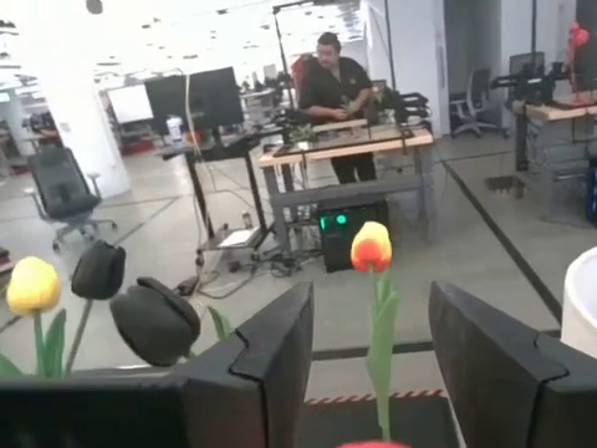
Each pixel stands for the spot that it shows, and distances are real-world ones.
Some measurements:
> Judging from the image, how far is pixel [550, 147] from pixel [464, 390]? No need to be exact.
Around 137 in.
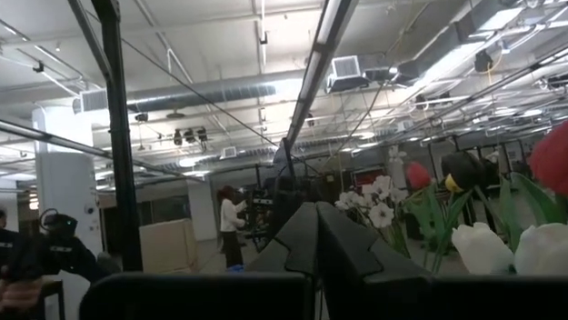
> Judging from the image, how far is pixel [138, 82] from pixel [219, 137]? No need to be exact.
Around 68 in.
